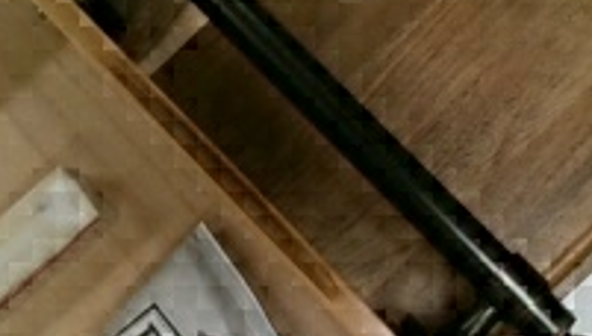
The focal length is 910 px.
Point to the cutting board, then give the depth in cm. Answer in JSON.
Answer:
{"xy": [502, 84], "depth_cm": 45.1}

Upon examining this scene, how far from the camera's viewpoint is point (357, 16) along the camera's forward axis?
464 millimetres

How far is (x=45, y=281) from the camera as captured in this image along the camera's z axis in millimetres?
444

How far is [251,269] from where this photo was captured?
431 millimetres

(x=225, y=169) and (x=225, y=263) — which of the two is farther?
(x=225, y=263)

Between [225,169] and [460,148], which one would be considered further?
[460,148]

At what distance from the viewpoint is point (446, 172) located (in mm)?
449

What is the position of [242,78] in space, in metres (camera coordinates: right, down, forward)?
(-0.027, -0.046, 0.465)

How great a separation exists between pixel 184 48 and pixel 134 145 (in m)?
0.058

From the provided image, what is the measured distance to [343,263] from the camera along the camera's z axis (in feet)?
1.469

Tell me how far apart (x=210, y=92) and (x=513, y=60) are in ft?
0.503

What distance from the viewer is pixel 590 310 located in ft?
1.459

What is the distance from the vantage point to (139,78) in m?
0.373

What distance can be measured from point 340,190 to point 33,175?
0.151 meters

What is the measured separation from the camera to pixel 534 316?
36.3cm

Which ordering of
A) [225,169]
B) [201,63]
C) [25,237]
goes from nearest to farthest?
[225,169] → [25,237] → [201,63]

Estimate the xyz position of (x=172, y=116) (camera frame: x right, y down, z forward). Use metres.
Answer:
(-0.051, -0.021, 0.379)

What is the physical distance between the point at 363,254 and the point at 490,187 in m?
0.071
